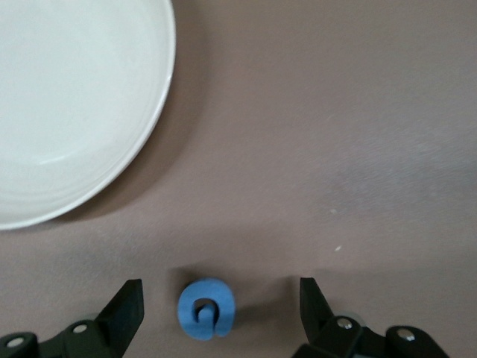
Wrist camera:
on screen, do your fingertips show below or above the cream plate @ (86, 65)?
below
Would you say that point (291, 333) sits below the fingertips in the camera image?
yes
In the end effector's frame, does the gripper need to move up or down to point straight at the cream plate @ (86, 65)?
up
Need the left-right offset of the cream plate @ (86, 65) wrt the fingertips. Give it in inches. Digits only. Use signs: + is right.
-3.4
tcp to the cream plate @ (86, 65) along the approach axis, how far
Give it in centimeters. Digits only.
3.6
